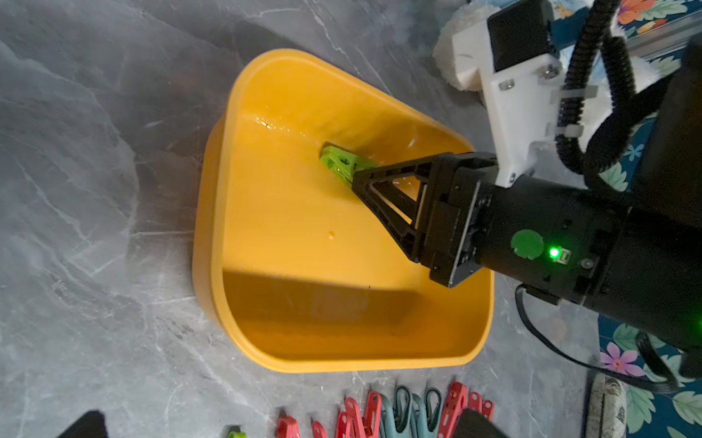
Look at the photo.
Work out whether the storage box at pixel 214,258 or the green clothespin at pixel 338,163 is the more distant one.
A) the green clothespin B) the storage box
A
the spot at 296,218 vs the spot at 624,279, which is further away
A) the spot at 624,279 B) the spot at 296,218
B
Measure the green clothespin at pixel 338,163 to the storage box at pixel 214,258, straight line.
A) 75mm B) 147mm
B
